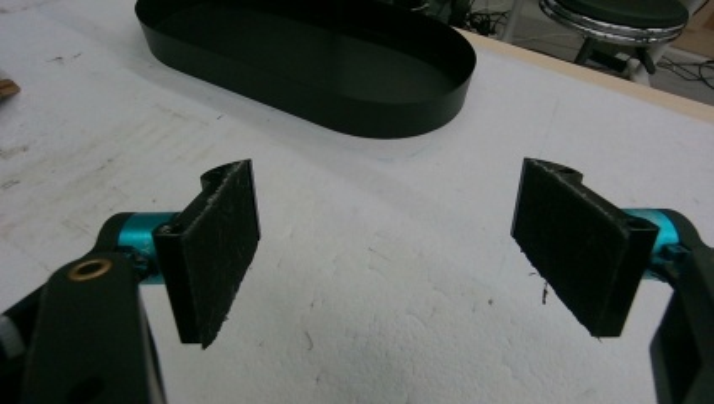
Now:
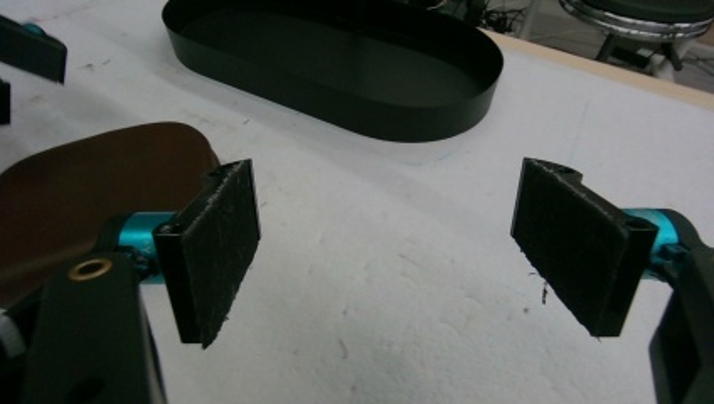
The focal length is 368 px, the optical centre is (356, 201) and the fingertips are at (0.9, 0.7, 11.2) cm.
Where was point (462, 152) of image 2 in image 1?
[434, 148]
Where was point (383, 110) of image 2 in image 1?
[356, 106]
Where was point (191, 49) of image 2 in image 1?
[165, 44]
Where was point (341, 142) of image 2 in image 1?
[314, 138]
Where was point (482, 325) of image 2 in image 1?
[447, 316]
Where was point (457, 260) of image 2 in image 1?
[425, 253]
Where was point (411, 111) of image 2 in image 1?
[384, 108]
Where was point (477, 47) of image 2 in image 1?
[452, 47]
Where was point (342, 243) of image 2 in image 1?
[312, 237]
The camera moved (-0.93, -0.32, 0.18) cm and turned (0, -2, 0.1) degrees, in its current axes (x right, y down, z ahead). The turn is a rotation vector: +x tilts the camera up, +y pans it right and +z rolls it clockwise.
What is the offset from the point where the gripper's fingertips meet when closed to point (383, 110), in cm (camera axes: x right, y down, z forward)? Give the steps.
Same point in image 1: (356, 106)
Lens distortion: small
Corrected for the turn = (356, 106) rotated by (0, 2, -0.1) degrees = (369, 106)
Disparity in x = 369 - 383 = -14 px
Pixels from centre = 369 - 356 = 13 px
Depth = (focal length * move right - pixels from centre * move ahead) / disparity = (368 * (-0.93) - 13 * 0.18) / (-14) = (-342.24 - 2.34) / (-14) = -344.58 / (-14) = 24.6 cm
Right of the camera = (x - centre x) * depth / focal length = (383 - 356) * 24.6 / 368 = 1.8 cm
Down from the camera = (y - centre y) * depth / focal length = (110 - 201) * 24.6 / 368 = -6.1 cm
Offset = (right, down, depth) - fingertips = (1.8, -6.1, 24.6) - (0.9, 0.7, 11.2) = (0.9, -6.8, 13.4) cm
Would closing now pinch that exact spot? no
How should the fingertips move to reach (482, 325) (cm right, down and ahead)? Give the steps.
Same point in image 1: (447, 316)
Lens distortion: small
Corrected for the turn = (447, 316) rotated by (0, 2, -0.1) degrees = (461, 317)
Disparity in x = 461 - 482 = -21 px
Pixels from centre = 461 - 356 = 105 px
Depth = (focal length * move right - pixels from centre * move ahead) / disparity = (368 * (-0.93) - 105 * 0.18) / (-21) = (-342.24 - 18.9) / (-21) = -361.14 / (-21) = 17.2 cm
Right of the camera = (x - centre x) * depth / focal length = (482 - 356) * 17.2 / 368 = 5.9 cm
Down from the camera = (y - centre y) * depth / focal length = (325 - 201) * 17.2 / 368 = 5.8 cm
Offset = (right, down, depth) - fingertips = (5.9, 5.8, 17.2) - (0.9, 0.7, 11.2) = (5.0, 5.1, 6.0) cm
Would closing now pinch that exact spot? no
